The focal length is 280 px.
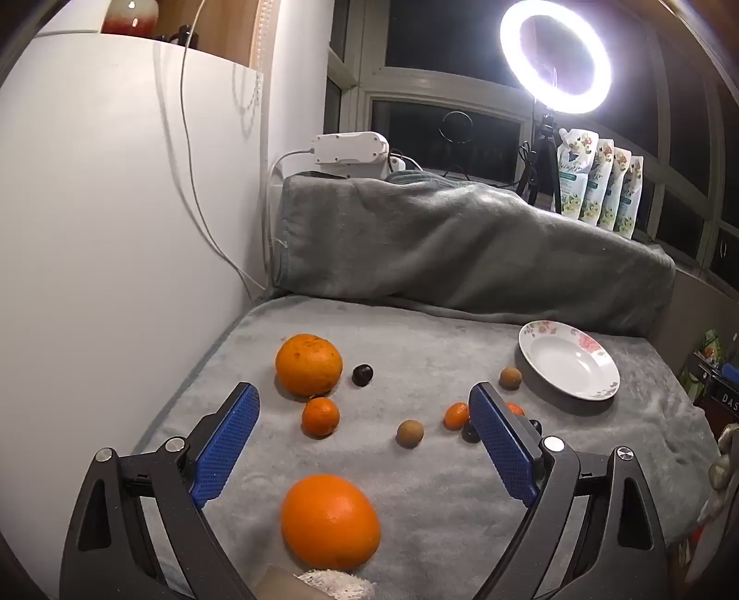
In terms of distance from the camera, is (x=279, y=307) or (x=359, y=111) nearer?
(x=279, y=307)

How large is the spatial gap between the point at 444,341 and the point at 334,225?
0.242 m

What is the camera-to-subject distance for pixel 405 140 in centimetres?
105.3

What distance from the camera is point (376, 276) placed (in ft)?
1.449

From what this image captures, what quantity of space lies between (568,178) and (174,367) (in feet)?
2.658

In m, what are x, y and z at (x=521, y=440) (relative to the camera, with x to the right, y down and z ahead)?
(0.048, 0.041, 0.070)

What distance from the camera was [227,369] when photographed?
1.029 ft

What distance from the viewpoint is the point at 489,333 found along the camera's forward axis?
0.413 meters

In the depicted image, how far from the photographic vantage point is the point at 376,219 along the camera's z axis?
414 millimetres

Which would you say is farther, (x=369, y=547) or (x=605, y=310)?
(x=605, y=310)

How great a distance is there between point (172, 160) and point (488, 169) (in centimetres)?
119.9

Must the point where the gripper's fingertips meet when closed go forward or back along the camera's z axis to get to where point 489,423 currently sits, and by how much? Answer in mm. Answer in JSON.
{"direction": "back", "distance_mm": 43}

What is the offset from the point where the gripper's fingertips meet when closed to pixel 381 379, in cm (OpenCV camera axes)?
(2.1, 5.0, 19.6)

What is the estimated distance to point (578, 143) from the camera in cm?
42.8

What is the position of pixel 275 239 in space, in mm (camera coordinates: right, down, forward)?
(-137, -105, 418)

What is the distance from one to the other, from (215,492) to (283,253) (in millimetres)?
386

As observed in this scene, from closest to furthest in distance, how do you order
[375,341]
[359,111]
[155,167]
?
[155,167] < [375,341] < [359,111]

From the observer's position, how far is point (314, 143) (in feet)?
1.371

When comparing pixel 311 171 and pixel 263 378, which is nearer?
pixel 263 378

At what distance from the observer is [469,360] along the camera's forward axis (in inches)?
14.20

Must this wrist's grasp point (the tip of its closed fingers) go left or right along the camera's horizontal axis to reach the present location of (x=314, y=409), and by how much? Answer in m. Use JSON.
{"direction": "left", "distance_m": 0.045}

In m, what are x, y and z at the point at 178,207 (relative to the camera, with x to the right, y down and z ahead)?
(-0.205, -0.110, 0.251)

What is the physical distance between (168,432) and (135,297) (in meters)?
0.140

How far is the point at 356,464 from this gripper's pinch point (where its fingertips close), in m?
0.141

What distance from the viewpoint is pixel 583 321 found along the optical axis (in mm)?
428

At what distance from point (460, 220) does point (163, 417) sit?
0.464 meters

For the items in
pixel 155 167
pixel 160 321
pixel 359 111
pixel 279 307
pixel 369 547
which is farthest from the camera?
pixel 359 111
